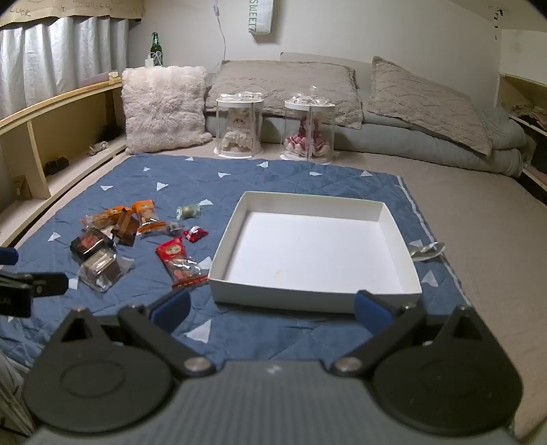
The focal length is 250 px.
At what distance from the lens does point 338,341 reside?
0.315 metres

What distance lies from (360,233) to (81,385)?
539 millimetres

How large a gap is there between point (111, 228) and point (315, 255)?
0.440 metres

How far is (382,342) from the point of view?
63 millimetres

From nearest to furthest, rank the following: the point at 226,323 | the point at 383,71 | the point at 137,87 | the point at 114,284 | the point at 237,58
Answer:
the point at 226,323 → the point at 114,284 → the point at 137,87 → the point at 383,71 → the point at 237,58

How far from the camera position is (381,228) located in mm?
537

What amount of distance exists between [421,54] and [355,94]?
0.591 metres

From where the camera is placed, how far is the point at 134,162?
76.4 centimetres

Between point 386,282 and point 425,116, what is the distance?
955 millimetres

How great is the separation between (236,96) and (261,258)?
0.692 m

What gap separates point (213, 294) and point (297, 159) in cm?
65.0

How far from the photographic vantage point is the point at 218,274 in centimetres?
39.5

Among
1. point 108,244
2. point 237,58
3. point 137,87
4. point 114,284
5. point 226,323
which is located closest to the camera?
point 226,323

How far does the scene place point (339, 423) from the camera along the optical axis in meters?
0.038

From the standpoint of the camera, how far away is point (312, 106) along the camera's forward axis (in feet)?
2.469

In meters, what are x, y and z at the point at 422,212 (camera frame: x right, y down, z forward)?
(0.423, -0.058, 0.630)

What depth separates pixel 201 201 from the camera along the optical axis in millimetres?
623

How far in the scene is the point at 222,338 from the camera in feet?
1.027

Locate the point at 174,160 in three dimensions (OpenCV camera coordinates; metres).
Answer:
(-0.338, -0.248, 0.803)

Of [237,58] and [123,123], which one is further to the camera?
[237,58]

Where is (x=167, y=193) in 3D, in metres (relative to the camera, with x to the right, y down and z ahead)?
(-0.286, -0.107, 0.642)

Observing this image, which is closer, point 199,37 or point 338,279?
point 338,279

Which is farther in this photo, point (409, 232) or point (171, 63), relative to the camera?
point (171, 63)
